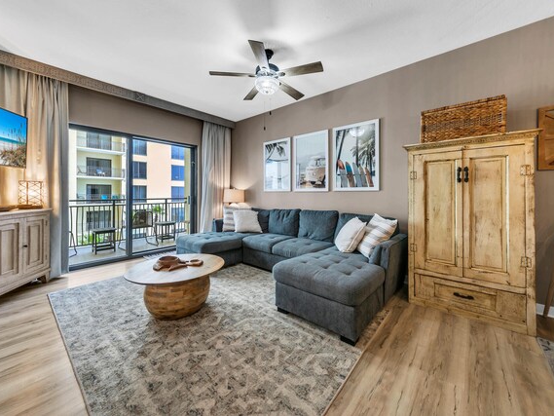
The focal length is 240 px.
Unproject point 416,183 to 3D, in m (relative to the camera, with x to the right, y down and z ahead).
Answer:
(1.42, -0.25, 2.35)

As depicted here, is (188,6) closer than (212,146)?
Yes

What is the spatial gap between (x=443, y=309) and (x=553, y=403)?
99cm

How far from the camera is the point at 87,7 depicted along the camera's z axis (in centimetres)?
206

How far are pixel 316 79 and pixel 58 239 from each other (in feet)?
13.4

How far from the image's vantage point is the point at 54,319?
218 cm

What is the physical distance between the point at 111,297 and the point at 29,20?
9.06 feet

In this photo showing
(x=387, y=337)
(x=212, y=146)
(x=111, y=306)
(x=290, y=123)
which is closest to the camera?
(x=387, y=337)

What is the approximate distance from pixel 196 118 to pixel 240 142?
3.29 ft

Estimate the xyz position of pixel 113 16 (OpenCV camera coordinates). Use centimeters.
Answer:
(-146, -172, 216)

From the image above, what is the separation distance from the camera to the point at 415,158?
2.35m

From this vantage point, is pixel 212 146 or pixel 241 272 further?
pixel 212 146

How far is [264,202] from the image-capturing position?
15.7ft

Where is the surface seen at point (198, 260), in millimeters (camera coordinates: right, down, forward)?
(-798, 535, 2423)

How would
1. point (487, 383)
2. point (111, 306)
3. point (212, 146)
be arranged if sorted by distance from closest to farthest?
point (487, 383) < point (111, 306) < point (212, 146)

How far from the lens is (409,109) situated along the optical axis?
290 cm

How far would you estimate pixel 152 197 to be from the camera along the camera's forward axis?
532 cm

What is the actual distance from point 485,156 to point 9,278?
475 centimetres

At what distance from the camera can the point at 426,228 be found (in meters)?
2.30

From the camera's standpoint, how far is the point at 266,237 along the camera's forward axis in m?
3.69

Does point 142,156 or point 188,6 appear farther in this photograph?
point 142,156

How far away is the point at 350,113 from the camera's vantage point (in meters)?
3.43

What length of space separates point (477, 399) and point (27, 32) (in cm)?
467
